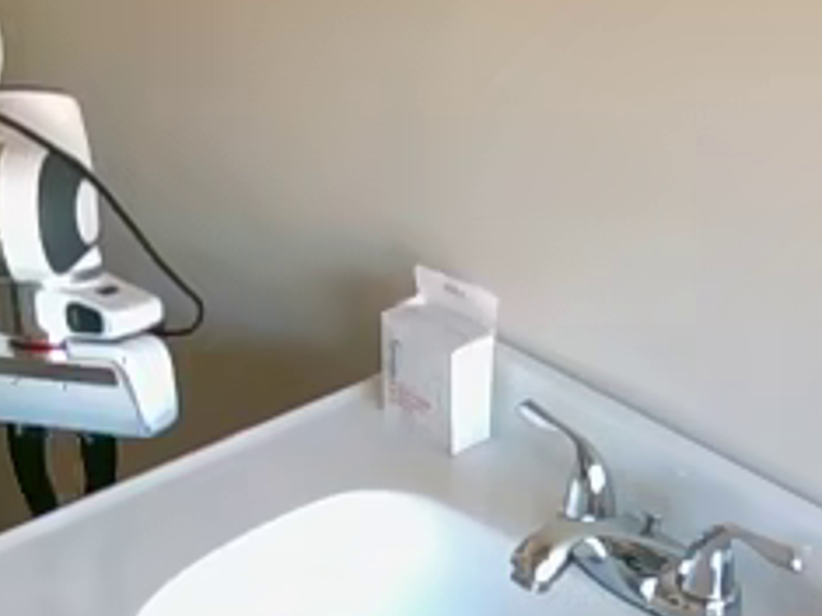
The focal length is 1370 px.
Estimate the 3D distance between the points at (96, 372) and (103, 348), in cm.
3.1
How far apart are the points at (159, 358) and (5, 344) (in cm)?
12.7
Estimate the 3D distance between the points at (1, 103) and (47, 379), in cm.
20.8
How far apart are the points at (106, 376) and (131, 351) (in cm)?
3.7
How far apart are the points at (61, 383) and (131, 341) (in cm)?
7.4
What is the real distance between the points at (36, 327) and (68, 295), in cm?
3.4
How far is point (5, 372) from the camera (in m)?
1.07
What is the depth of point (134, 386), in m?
1.02
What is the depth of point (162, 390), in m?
1.04
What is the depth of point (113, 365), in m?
1.03
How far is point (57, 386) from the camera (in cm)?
105.2
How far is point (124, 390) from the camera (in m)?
1.03
